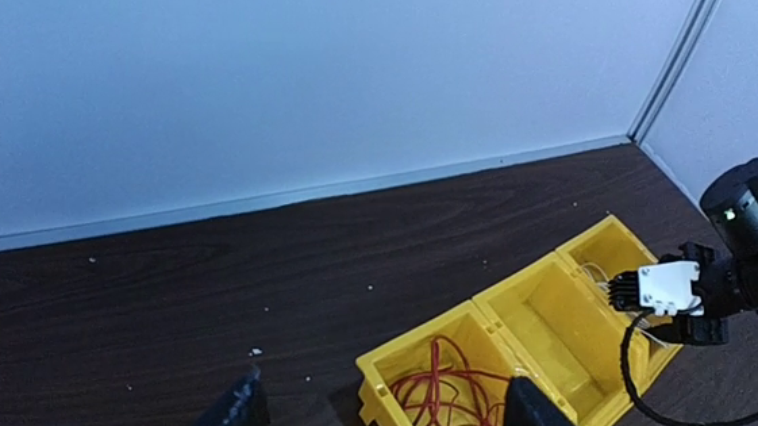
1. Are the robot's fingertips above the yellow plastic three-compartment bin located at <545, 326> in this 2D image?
no
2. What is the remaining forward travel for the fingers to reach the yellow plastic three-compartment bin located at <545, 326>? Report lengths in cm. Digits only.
28.4
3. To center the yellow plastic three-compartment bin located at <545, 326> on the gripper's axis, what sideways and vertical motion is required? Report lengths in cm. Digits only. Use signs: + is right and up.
+17.8, -26.4
